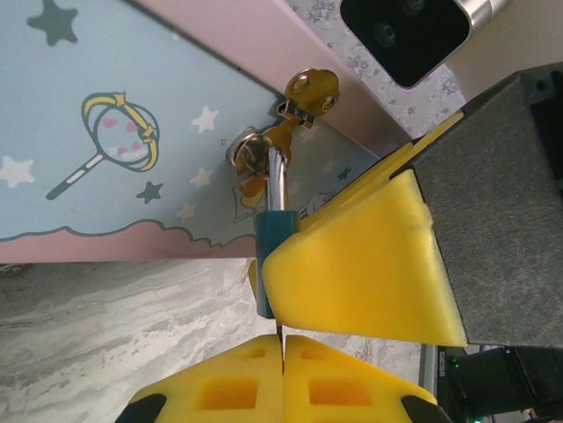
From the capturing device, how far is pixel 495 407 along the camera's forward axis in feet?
1.19

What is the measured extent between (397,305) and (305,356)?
2.4 centimetres

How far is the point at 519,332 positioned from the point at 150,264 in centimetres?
14.5

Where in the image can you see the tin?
[81,128]

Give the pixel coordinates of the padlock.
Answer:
(275, 230)

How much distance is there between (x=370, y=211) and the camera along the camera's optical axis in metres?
0.07

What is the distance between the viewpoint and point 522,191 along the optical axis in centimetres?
6.1

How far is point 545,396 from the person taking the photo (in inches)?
12.97

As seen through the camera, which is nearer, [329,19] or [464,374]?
[464,374]

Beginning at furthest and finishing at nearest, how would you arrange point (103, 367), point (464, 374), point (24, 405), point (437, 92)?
point (437, 92) → point (464, 374) → point (103, 367) → point (24, 405)

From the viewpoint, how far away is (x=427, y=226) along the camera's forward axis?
0.208 feet

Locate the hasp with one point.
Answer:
(308, 87)

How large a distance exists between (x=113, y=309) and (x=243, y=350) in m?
0.09

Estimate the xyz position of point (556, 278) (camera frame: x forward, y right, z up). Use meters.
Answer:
(0.061, 0.044, -0.011)

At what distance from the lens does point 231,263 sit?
214 mm

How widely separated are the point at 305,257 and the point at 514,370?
372 mm

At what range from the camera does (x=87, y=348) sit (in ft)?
0.42

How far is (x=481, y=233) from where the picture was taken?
6.2cm

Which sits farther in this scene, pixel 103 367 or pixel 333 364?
pixel 103 367

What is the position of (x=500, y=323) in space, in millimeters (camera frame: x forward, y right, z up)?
(62, 36, -18)
